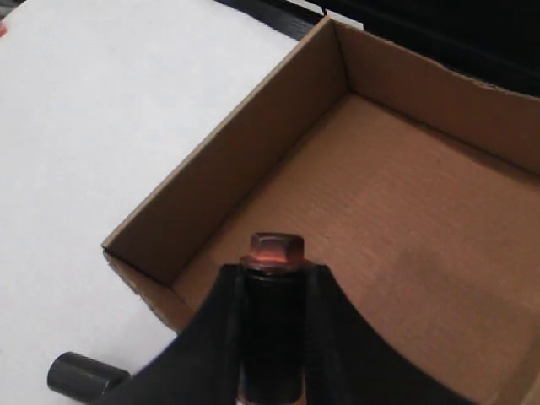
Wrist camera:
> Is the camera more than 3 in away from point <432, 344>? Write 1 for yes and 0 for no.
1
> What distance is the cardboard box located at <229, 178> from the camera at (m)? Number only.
0.204
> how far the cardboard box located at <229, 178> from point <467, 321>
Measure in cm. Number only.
12.0
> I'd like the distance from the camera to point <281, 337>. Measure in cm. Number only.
10.1
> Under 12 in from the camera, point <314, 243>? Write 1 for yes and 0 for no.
1
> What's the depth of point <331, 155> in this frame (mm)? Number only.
220
